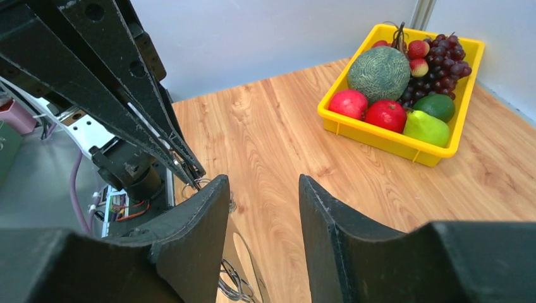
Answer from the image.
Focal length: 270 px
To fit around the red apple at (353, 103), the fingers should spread 2.6 inches.
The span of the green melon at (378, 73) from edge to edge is 4.5 inches.
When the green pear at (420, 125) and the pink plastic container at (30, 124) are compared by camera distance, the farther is the pink plastic container.
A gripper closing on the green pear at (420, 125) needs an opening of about 1.8 inches.
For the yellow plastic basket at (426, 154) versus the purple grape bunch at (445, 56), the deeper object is the purple grape bunch.
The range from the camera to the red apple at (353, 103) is 20.3 inches.
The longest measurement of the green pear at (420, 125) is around 2.9 inches.
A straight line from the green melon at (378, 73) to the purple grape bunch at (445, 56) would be 6.3 inches long.
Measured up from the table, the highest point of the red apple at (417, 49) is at 4.6 inches.
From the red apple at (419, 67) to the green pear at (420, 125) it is 6.1 inches.
